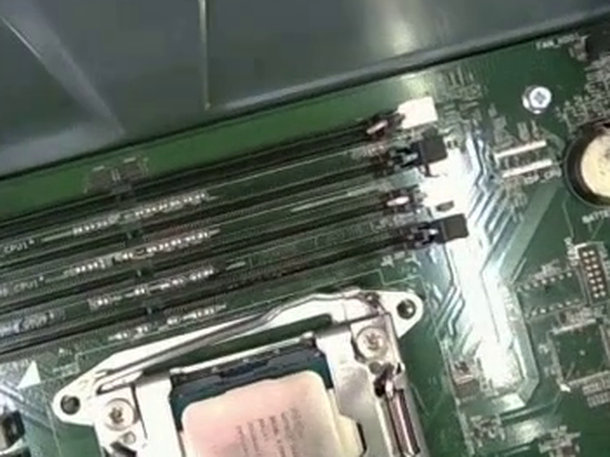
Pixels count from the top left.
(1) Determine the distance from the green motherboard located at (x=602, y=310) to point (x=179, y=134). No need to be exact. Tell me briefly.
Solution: About 13 cm apart.
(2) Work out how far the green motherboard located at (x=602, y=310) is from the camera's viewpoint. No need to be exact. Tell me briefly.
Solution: 20 cm.
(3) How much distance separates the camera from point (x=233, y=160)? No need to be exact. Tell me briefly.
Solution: Depth: 19 cm.
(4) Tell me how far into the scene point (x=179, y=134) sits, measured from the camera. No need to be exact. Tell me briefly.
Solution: Roughly 18 cm from the viewpoint.
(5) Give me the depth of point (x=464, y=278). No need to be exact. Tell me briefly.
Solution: 20 cm or so.
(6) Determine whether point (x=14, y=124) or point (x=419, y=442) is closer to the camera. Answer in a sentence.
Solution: It's point (x=14, y=124).
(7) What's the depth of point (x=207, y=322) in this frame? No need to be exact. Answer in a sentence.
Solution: It's roughly 18 cm from the lens.
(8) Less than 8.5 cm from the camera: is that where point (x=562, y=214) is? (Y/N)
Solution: N.
